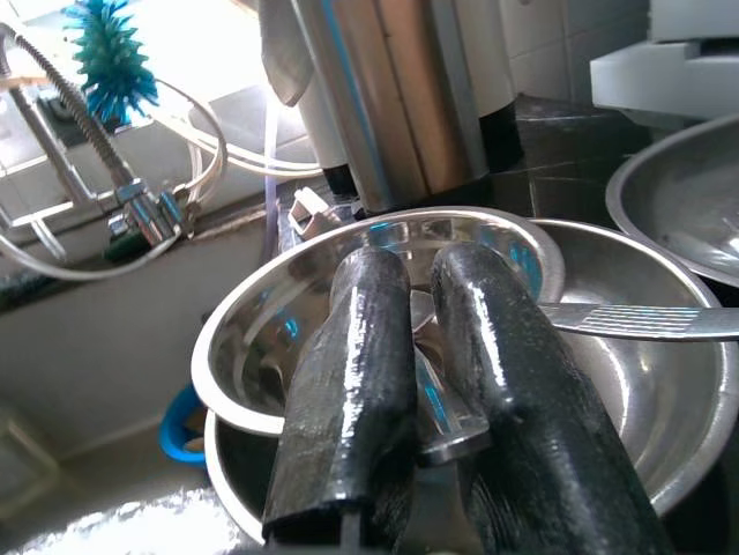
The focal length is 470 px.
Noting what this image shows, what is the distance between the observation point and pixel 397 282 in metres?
0.077

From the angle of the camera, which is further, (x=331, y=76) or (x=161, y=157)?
(x=161, y=157)

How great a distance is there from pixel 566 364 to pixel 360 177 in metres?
0.305

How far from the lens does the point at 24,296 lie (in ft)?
1.717

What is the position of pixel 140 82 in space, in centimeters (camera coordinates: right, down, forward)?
(-17.5, -14.8, 35.4)

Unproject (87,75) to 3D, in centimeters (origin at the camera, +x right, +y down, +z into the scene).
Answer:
(-21.6, -15.3, 35.4)

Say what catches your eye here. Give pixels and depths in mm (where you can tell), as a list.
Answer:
- bowl (231, 347): 185 mm
- spoon (445, 405)

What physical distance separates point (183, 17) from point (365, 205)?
0.317m

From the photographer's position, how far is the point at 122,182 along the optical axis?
14.26 inches

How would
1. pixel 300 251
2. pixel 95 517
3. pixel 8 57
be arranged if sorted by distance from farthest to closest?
pixel 8 57, pixel 300 251, pixel 95 517

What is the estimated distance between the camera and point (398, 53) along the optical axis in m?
0.306

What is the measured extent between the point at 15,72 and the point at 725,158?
0.595 m

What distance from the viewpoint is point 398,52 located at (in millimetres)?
306

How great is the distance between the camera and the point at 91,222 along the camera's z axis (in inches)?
20.34

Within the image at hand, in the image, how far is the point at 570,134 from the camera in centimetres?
39.1

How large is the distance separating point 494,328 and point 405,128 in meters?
0.286

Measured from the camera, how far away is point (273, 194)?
19.78 inches

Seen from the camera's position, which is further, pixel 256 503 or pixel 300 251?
pixel 300 251
